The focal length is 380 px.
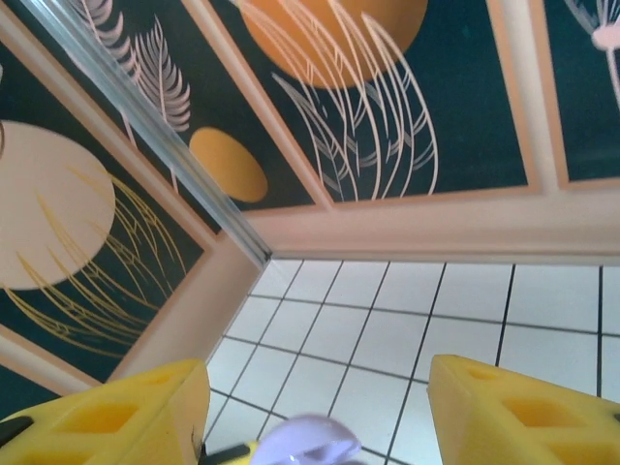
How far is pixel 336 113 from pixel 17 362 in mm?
599

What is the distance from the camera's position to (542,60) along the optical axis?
1.221 ft

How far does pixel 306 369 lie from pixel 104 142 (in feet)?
1.712

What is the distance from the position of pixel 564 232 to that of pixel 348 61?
0.366m

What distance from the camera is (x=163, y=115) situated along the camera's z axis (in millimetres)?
709

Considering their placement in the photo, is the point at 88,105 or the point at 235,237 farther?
the point at 235,237

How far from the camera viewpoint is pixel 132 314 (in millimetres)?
699

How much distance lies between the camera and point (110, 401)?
71 millimetres

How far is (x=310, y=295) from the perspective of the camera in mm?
717

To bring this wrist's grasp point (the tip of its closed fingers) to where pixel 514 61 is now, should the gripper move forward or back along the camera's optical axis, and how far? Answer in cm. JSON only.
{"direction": "forward", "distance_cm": 29.1}

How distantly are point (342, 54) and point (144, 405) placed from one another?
47.1cm

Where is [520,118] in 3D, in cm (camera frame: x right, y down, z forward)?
(23.6, -13.2, 42.4)

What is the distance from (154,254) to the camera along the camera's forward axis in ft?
2.408

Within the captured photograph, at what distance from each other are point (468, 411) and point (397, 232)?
2.002 ft

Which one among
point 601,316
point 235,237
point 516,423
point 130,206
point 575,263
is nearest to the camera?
point 516,423

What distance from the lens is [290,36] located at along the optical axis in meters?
0.472

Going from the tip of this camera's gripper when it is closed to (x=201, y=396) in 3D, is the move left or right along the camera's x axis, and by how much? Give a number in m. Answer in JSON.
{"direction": "left", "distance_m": 0.028}

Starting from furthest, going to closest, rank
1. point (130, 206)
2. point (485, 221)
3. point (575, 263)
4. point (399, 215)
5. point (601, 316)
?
point (130, 206) → point (399, 215) → point (485, 221) → point (575, 263) → point (601, 316)

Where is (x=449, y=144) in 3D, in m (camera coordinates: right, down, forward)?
(0.179, -0.118, 0.490)

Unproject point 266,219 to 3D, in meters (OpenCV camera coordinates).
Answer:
(-0.092, -0.037, 0.825)

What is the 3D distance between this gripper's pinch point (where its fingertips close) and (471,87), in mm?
424

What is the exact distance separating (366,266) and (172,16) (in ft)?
1.622

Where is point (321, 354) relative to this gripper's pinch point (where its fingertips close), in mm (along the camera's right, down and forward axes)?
(16, 153, 517)

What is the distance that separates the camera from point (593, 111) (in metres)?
0.387

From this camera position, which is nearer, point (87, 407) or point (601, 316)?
point (87, 407)

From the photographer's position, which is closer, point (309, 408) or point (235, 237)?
point (309, 408)

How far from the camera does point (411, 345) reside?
540 mm
